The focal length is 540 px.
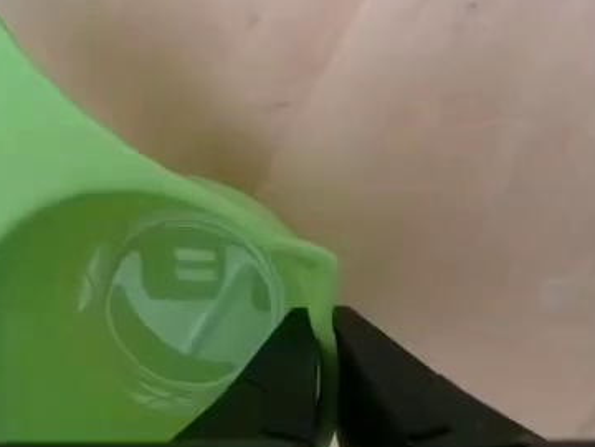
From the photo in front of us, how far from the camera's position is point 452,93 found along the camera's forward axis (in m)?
0.107

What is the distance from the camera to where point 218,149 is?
118 millimetres

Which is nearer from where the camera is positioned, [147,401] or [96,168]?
[96,168]

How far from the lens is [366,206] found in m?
0.114

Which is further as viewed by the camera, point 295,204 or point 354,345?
point 295,204

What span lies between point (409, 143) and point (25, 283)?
0.082m

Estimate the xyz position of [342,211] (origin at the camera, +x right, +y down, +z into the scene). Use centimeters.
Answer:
(1.0, -0.3, 11.5)

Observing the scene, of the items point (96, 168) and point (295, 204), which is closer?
point (96, 168)

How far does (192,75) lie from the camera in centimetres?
11.6

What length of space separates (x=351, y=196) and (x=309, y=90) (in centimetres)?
2.4

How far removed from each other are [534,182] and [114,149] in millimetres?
79

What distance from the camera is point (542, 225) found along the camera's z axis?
0.357 ft

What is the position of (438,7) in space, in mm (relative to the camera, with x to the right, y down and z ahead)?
(27, -41, 105)

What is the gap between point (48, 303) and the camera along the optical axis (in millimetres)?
109

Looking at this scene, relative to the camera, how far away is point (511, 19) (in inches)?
4.05

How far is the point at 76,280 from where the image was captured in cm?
11.3

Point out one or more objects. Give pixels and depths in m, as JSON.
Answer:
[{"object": "green measuring cup", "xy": [98, 297], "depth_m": 0.118}]
